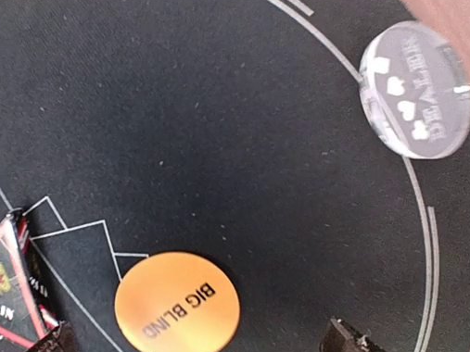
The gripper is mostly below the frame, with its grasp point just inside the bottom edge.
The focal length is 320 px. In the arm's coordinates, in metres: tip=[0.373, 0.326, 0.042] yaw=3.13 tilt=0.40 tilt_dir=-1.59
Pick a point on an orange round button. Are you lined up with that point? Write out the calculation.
Orange round button: at (177, 305)
Going straight down, the gripper lands at: (202, 317)
Gap right in the picture: about -0.009 m
Gap up in the picture: about 0.006 m
Picture right, in the arm's axes = (cos(yaw), sin(yaw)) = (cos(3.13), sin(3.13)) = (-1.000, 0.012)
Picture up, in the arm's axes = (-sin(yaw), cos(yaw)) = (-0.012, -1.000)
Move = gap right * picture right + gap up * picture up = -0.009 * (-1.000, 0.012) + 0.006 * (-0.012, -1.000) = (0.009, -0.006) m
Target = tip + move = (0.373, 0.326) + (0.009, -0.006) = (0.382, 0.320) m
Length of the move = sqrt(0.009^2 + (-0.006)^2) = 0.011 m
Lined up (within 0.02 m)? 0.011 < 0.02, so yes
